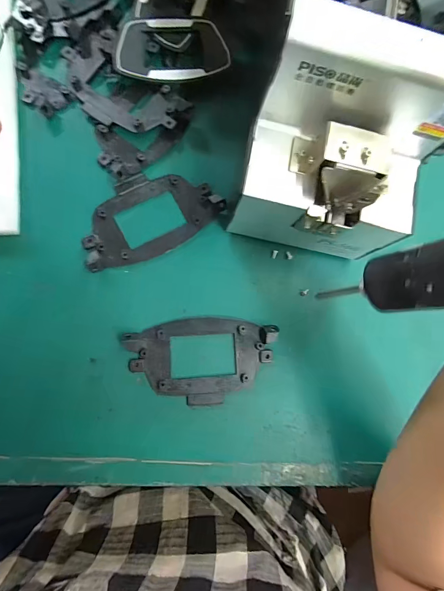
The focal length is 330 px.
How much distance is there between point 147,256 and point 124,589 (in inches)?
10.43

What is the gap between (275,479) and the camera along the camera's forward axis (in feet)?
0.884

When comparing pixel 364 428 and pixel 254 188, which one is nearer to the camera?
pixel 254 188

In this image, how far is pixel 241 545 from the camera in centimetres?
30.2

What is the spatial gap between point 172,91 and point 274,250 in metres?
0.169

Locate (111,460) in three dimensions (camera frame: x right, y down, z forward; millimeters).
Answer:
(-86, 128, 256)

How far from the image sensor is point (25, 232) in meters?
0.267

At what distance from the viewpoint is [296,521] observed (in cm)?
40.2

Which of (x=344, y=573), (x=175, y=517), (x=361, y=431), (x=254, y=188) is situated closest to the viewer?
(x=254, y=188)

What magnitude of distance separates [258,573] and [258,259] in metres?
0.266

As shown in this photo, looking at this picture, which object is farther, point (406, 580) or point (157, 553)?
point (157, 553)

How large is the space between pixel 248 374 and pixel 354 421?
103 millimetres

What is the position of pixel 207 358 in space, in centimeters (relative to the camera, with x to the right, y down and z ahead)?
(-1.2, 5.3, 27.8)

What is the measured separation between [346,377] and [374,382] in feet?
0.076

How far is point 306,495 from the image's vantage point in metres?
0.443

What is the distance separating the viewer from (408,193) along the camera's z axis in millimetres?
235

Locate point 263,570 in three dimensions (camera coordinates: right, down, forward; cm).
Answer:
(3.6, 23.3, 27.8)

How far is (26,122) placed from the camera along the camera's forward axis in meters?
0.280

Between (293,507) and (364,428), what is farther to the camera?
(293,507)

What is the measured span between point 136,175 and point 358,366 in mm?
257

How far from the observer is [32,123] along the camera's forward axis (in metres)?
0.280

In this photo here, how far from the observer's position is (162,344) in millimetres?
270

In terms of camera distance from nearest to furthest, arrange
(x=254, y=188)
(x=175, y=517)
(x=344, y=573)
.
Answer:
(x=254, y=188)
(x=175, y=517)
(x=344, y=573)
